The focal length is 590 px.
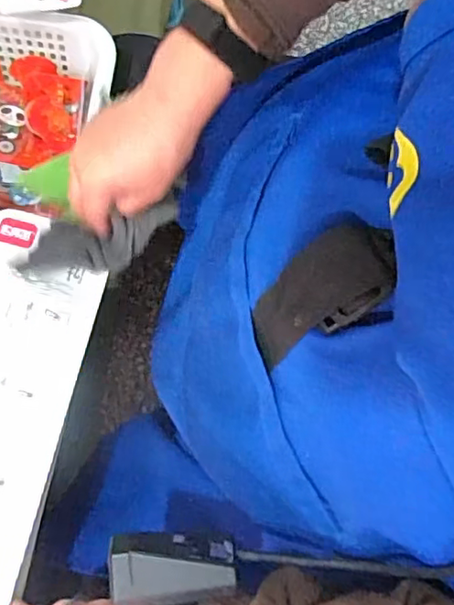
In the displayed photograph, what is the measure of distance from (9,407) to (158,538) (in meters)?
0.149

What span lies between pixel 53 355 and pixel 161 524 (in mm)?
152

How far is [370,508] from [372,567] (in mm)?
52

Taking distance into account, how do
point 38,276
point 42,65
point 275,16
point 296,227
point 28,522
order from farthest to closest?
point 42,65 → point 38,276 → point 28,522 → point 275,16 → point 296,227

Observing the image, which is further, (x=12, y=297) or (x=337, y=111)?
(x=12, y=297)

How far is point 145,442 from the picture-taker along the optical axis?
520mm

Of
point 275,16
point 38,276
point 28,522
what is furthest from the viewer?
point 38,276

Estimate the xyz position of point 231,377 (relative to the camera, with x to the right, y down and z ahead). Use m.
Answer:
(0.002, 0.044, 0.376)

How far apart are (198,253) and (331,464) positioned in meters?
0.208

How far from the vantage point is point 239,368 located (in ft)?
1.192

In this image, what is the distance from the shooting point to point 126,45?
23.67 inches

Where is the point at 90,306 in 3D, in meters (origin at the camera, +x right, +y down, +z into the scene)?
(-0.107, 0.002, 0.462)

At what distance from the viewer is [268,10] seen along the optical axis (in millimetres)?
335

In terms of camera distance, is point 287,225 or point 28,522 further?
point 28,522

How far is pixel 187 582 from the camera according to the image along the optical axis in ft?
1.110

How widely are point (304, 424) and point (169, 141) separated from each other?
0.196 m

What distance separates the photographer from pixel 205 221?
0.469 meters

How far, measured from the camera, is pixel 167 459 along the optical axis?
495 mm

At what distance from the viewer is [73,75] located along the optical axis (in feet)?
1.841

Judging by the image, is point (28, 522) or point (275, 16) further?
point (28, 522)

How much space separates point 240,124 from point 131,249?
0.133m

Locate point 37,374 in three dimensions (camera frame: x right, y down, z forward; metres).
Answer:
(-0.139, 0.051, 0.435)

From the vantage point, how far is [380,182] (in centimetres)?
26.8
